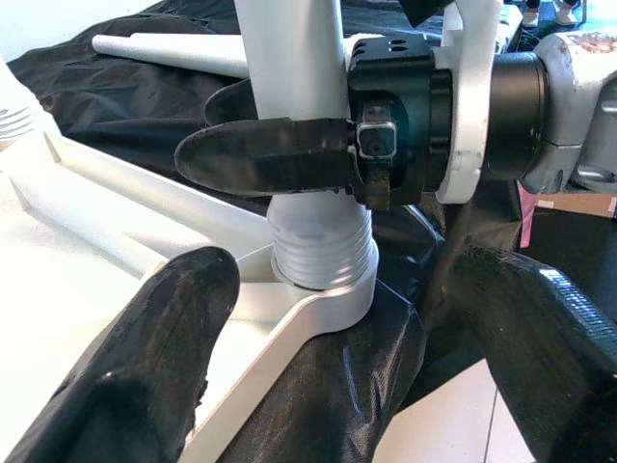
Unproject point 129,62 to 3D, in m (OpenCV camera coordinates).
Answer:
(-0.232, -0.216, 0.487)

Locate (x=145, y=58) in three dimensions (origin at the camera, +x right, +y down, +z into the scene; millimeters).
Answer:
(-208, -216, 477)

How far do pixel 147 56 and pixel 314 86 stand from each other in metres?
0.424

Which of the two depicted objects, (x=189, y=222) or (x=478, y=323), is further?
(x=189, y=222)

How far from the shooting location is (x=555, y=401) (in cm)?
6.5

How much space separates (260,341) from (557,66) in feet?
0.547

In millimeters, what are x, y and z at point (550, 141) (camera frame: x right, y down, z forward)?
(85, -32, 137)

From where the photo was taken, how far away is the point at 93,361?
58mm

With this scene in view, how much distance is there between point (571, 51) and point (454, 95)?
0.040m

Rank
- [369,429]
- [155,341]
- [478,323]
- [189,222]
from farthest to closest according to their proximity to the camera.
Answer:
[189,222]
[369,429]
[478,323]
[155,341]

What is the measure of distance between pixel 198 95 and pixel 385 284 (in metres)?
0.300

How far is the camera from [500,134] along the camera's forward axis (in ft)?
0.450

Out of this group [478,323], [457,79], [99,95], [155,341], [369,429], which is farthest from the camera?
[99,95]

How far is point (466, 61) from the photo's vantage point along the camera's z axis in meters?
0.120

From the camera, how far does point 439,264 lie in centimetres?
24.4

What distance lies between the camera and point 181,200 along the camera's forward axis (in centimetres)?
24.9

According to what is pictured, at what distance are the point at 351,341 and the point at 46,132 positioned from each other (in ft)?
0.951

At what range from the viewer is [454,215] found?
0.897ft

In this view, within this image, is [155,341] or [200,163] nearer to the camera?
[155,341]

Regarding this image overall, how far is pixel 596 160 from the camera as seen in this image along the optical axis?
5.44 inches

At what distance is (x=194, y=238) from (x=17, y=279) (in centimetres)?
10.4

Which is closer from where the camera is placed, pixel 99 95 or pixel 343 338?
pixel 343 338

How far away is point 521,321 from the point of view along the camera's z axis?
0.241 ft
